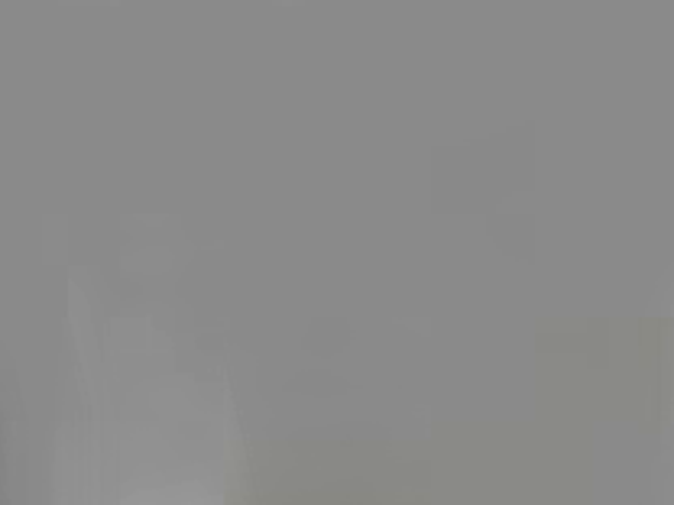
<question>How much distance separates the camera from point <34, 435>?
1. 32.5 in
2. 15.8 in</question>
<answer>1</answer>
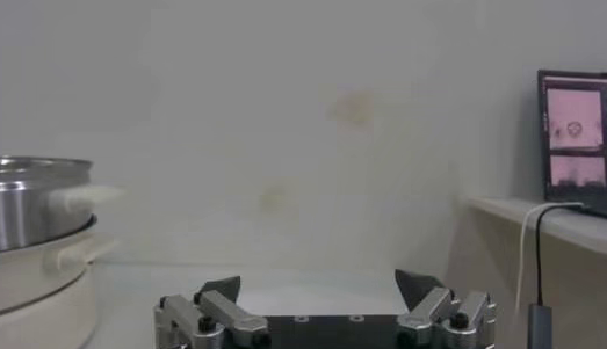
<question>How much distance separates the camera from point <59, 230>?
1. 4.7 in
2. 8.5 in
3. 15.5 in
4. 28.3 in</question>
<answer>3</answer>
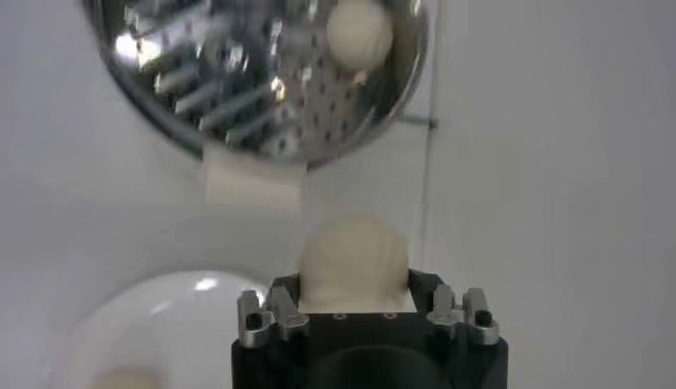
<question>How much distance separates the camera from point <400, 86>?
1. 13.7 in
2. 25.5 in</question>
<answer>1</answer>
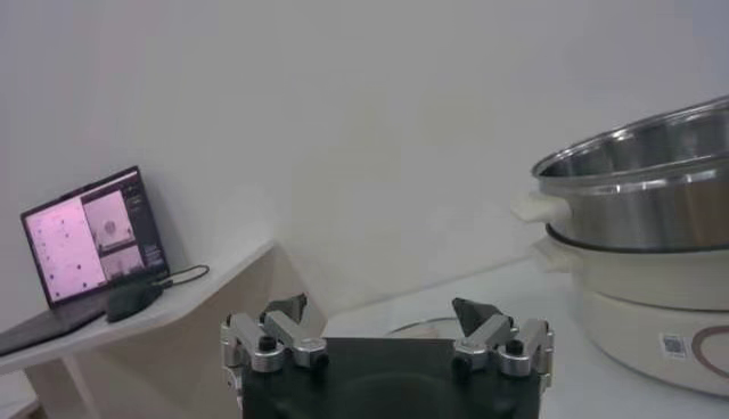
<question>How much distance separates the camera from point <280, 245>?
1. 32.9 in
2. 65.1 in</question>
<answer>1</answer>
